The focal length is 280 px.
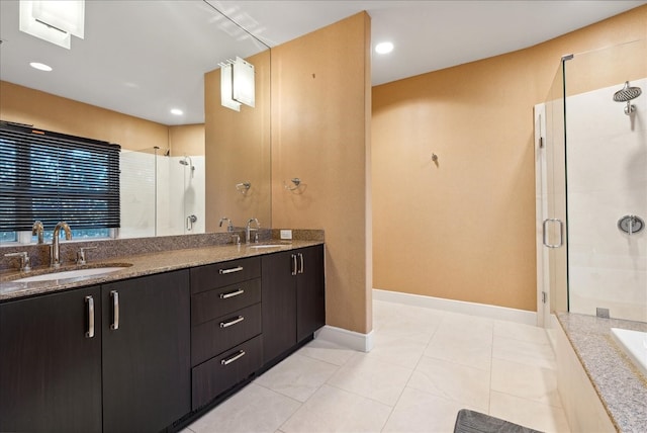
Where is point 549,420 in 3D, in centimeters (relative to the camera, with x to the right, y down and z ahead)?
(120, 108, 147)

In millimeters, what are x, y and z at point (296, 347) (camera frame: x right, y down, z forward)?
(-223, 1091, 2299)

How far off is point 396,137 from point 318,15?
1590 mm

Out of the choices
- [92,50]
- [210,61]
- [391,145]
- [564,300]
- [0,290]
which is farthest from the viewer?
[391,145]

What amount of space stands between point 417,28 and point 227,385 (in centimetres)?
312

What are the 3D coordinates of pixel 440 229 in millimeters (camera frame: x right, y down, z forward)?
(1330, 144, 3141)

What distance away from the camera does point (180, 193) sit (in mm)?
2105

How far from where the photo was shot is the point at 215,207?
240 cm

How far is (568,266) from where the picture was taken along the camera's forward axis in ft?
6.68

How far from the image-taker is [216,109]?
2398 millimetres

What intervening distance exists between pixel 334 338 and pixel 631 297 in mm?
2135

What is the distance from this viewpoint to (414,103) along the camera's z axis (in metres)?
3.26

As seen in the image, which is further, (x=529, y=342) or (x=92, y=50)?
(x=529, y=342)

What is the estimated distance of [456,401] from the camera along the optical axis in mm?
1635

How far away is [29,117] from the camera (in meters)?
1.44

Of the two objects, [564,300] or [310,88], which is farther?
[310,88]

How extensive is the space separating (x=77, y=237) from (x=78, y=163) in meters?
0.42

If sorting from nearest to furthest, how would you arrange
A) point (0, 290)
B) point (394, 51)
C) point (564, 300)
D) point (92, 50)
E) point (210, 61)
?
point (0, 290)
point (92, 50)
point (564, 300)
point (210, 61)
point (394, 51)

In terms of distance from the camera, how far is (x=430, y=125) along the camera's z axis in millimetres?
3184

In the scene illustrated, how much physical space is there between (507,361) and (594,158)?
5.39 feet

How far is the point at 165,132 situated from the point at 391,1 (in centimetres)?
199

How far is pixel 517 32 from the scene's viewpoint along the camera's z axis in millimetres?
2500

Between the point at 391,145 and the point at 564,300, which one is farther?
the point at 391,145
